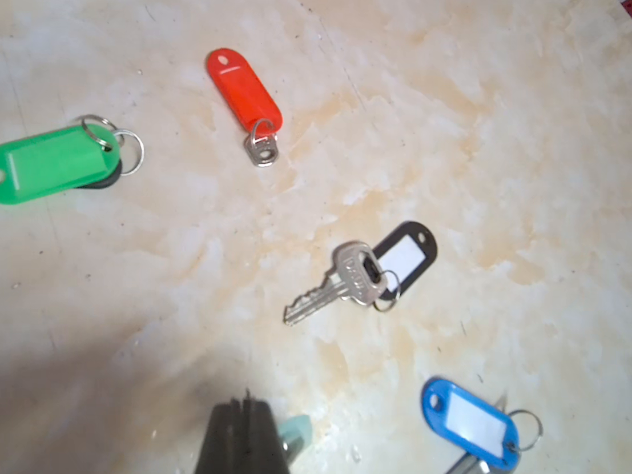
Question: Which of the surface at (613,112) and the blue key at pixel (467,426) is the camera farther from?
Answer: surface at (613,112)

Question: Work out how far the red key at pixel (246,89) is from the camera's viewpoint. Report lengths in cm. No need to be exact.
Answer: 18

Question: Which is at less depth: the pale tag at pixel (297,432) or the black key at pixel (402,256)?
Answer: pale tag

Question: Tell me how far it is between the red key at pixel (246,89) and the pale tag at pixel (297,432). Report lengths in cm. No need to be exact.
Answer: 14

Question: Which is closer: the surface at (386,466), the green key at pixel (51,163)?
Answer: green key at pixel (51,163)

